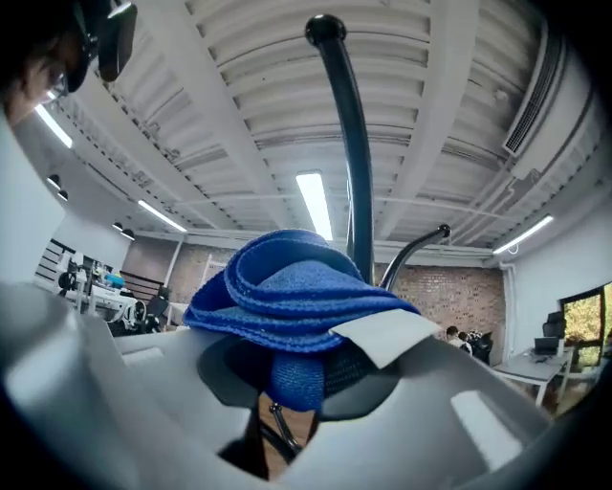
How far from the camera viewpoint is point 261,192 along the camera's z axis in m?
1.646

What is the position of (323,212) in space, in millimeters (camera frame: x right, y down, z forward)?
(172, -261, 1332)

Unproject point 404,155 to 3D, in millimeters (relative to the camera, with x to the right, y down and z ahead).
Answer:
(976, -835, 1132)

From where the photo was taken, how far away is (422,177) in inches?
40.63

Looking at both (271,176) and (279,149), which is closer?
(279,149)

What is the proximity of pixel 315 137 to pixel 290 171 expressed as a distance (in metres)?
0.542

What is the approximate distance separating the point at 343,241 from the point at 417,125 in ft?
5.713

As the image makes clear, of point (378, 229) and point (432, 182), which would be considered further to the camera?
point (378, 229)

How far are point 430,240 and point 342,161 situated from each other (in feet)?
4.855

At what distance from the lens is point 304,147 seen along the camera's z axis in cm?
130.1

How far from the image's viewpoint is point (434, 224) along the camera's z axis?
1.949 meters

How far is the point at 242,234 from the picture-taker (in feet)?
9.012

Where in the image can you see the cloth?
(287,297)

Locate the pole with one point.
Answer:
(352, 162)

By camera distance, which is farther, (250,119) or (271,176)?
(271,176)

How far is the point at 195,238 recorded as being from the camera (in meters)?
3.460

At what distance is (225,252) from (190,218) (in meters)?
1.310

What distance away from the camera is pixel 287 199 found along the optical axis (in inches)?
83.97

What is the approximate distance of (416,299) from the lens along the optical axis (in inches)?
79.36
